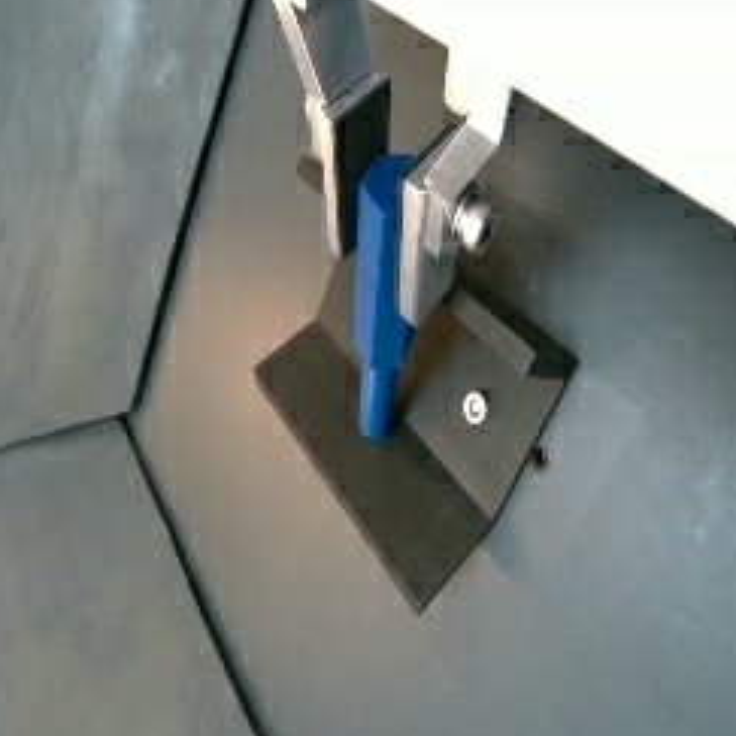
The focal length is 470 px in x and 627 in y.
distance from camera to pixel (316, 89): 12.8 cm
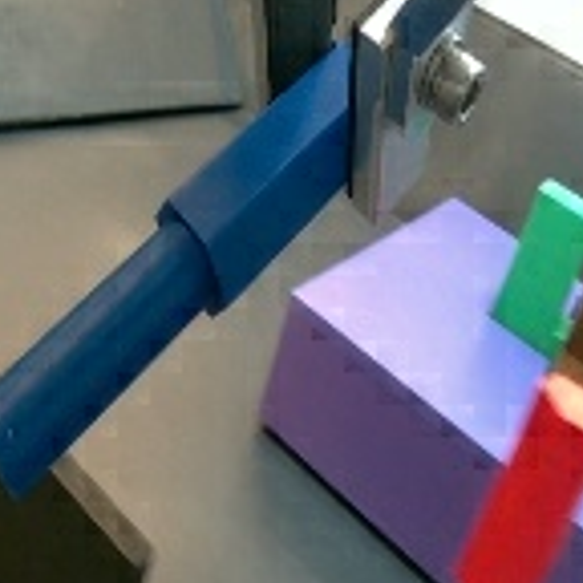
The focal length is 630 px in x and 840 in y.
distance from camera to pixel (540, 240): 30.5 cm
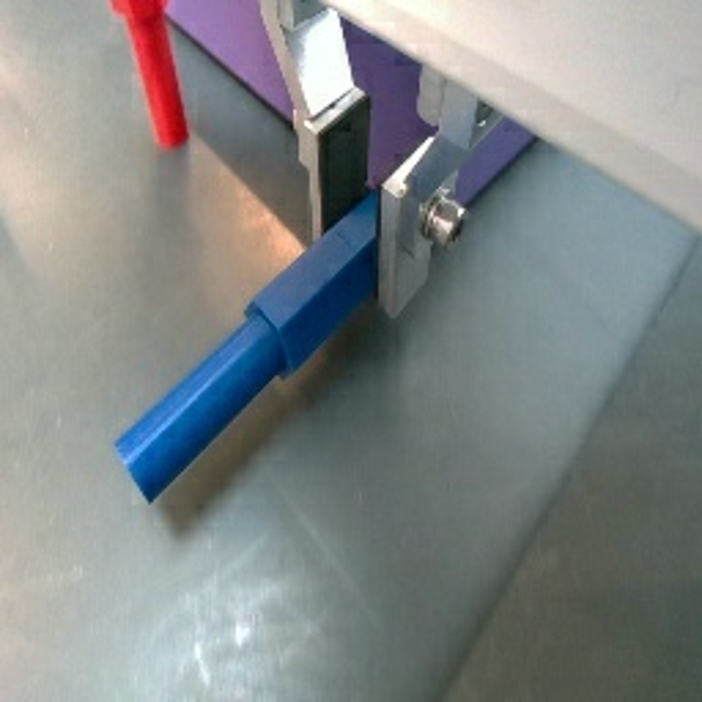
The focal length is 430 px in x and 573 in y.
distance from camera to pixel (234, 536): 12.1 cm
